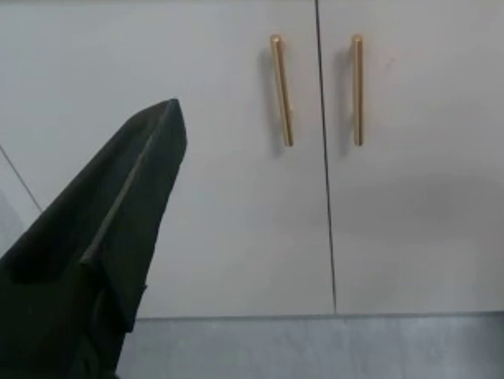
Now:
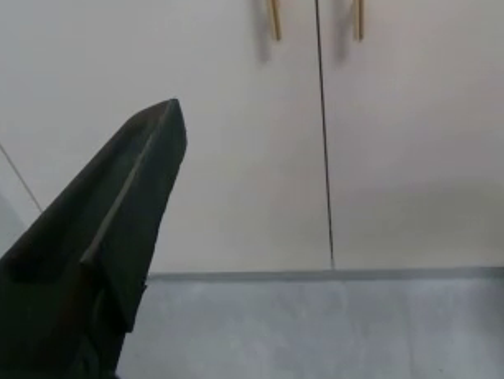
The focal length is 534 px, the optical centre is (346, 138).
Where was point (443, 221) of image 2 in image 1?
[434, 275]
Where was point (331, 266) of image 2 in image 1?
[333, 310]
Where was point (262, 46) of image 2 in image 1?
[275, 145]
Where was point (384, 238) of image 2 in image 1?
[381, 288]
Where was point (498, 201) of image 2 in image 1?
[483, 259]
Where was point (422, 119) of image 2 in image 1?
[414, 197]
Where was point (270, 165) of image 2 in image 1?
[281, 232]
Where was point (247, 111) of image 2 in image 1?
[262, 191]
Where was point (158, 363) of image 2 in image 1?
out of view
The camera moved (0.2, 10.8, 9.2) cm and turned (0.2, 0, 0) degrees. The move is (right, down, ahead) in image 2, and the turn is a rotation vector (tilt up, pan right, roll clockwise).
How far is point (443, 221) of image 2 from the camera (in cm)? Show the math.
Same point in image 1: (434, 275)
Lens distortion: small
Corrected for the turn = (434, 275) rotated by (-0.2, 0, 0) degrees = (434, 277)
Shift in y = 277 − 221 = 56 px
Pixels from centre = 277 − 138 = 139 px
Depth = (focal length × move down − pixels from centre × move ahead) / shift = (534 × 10.8 − 139 × 9.2) / 56 = (5767.2 − 1278.8) / 56 = 4488.4 / 56 = 80.1 cm
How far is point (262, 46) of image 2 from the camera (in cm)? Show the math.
Same point in image 1: (275, 145)
Lens distortion: small
Corrected for the turn = (275, 145) rotated by (-0.2, 0, 0) degrees = (275, 147)
Shift in y = 147 − 46 = 101 px
Pixels from centre = 147 − 138 = 9 px
Depth = (focal length × move down − pixels from centre × move ahead) / shift = (534 × 10.8 − 9 × 9.2) / 101 = (5767.2 − 82.8) / 101 = 5684.4 / 101 = 56.3 cm
